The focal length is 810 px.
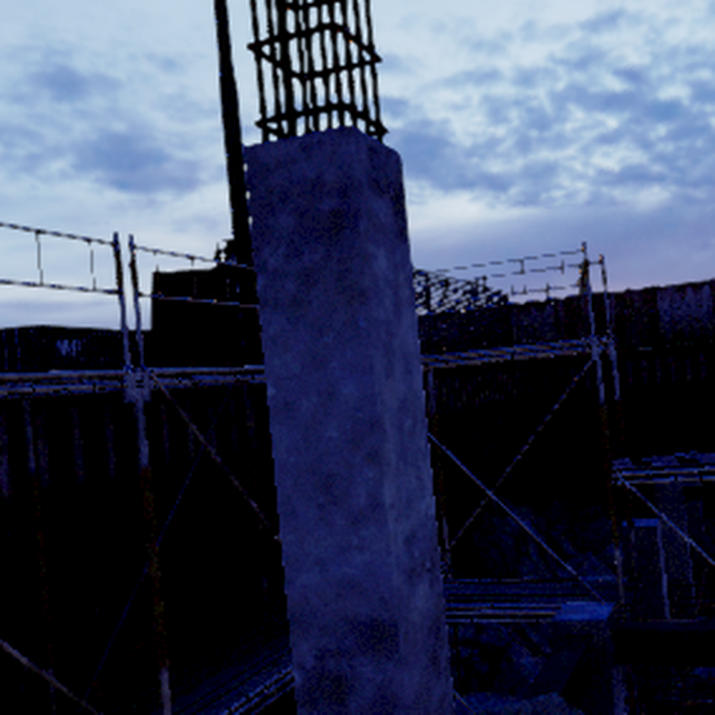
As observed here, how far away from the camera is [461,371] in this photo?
22.2 metres

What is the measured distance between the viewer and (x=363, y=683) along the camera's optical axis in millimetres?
3995

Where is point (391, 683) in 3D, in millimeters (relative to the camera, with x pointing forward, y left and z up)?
(3925, -188, -1587)

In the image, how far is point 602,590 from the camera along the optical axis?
12250 mm

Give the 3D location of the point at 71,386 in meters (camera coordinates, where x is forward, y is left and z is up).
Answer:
(8.09, 2.56, -0.28)

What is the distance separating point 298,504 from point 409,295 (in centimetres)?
125

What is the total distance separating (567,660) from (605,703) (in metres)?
1.10

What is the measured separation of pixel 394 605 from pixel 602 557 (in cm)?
2129

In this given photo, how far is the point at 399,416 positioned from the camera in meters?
4.16

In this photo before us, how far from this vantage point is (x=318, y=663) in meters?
4.11

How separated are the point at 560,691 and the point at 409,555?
12.6 ft

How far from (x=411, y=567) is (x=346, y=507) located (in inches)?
18.6

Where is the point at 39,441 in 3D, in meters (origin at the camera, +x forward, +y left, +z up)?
(9.77, 3.43, -0.96)

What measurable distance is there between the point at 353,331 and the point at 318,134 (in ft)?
3.25

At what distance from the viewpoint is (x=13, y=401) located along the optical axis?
383 inches

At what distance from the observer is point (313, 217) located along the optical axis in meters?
4.11

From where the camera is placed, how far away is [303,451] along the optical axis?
13.6 feet

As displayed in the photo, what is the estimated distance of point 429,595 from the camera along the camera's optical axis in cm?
427
